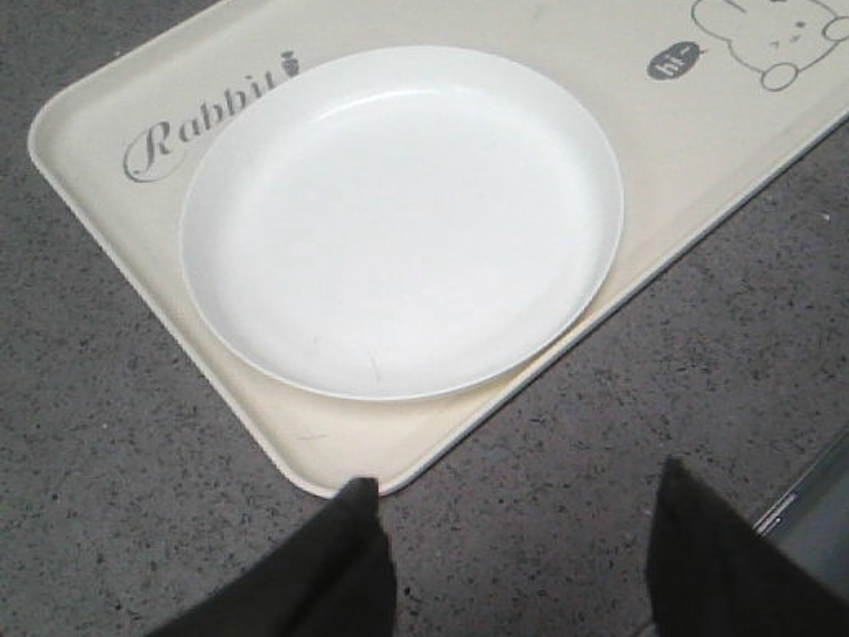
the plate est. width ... 7 inches
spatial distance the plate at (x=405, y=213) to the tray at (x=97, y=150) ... 6 inches
